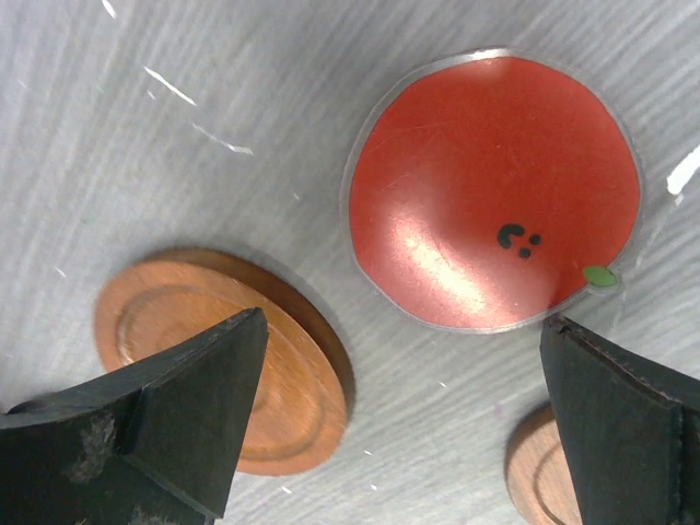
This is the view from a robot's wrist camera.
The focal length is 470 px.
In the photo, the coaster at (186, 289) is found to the left of the gripper.
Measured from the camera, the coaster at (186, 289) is seven inches away.
